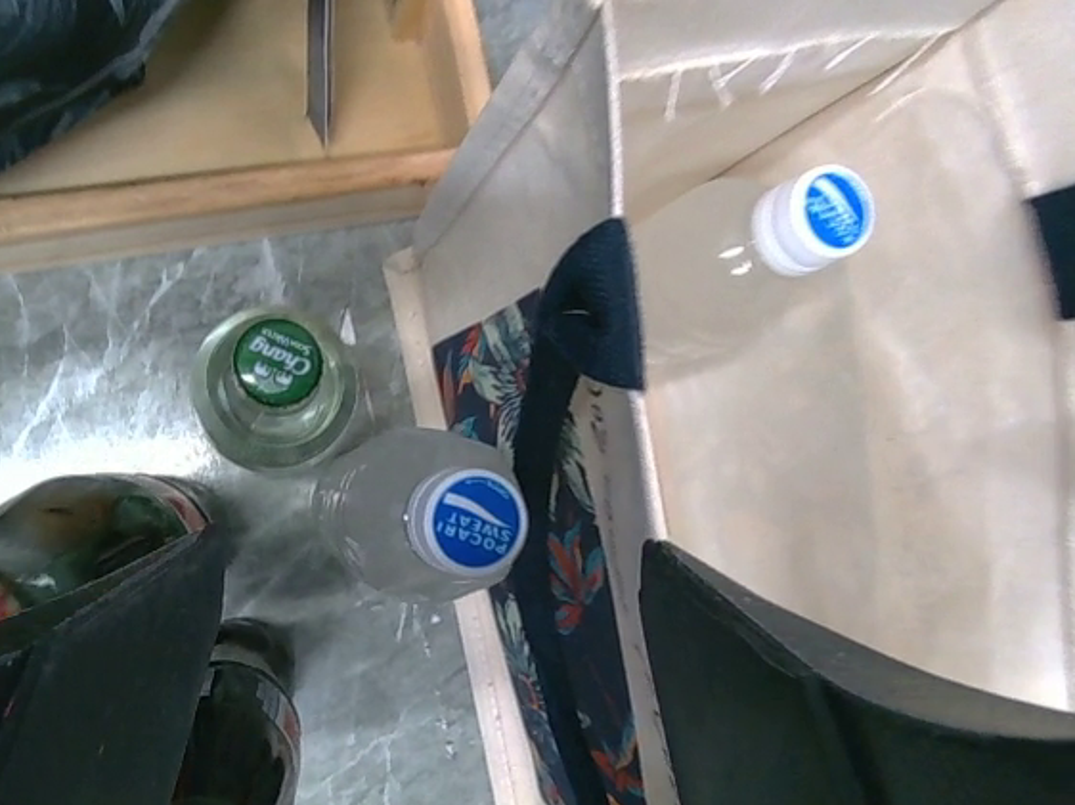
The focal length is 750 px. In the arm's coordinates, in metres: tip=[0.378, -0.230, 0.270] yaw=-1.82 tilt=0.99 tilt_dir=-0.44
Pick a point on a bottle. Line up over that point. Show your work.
Bottle: pixel (421, 511)
Where the gripper would land: (368, 541)
Offset right in the picture ≈ 0.010 m
Offset up in the picture ≈ 0.009 m
Picture right, in the arm's axes = (cos(yaw), sin(yaw)) = (cos(-1.82), sin(-1.82)) = (-0.247, -0.969)
Picture up, in the arm's axes = (-sin(yaw), cos(yaw)) = (0.969, -0.247)
Move = offset right × picture right + offset up × picture up = 0.010 × (-0.247, -0.969) + 0.009 × (0.969, -0.247) = (0.006, -0.012) m
Target = tip + move = (0.378, -0.230) + (0.006, -0.012) = (0.384, -0.242) m
Length of the move = √(0.006² + (-0.012)²) = 0.013 m
Lined up to begin with (within 0.02 m)? 0.013 < 0.02, so yes
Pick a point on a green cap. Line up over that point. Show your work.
Green cap: pixel (278, 354)
Where the gripper would land: (368, 541)
Offset right in the picture ≈ -0.028 m
Offset up in the picture ≈ 0.057 m
Picture right, in the arm's axes = (cos(yaw), sin(yaw)) = (cos(-1.82), sin(-1.82)) = (-0.247, -0.969)
Picture up, in the arm's axes = (-sin(yaw), cos(yaw)) = (0.969, -0.247)
Move = offset right × picture right + offset up × picture up = -0.028 × (-0.247, -0.969) + 0.057 × (0.969, -0.247) = (0.062, 0.013) m
Target = tip + move = (0.378, -0.230) + (0.062, 0.013) = (0.440, -0.217) m
Length of the move = √(0.062² + 0.013²) = 0.063 m
Lined up to begin with (within 0.02 m)? 0.063 ≥ 0.02, so no
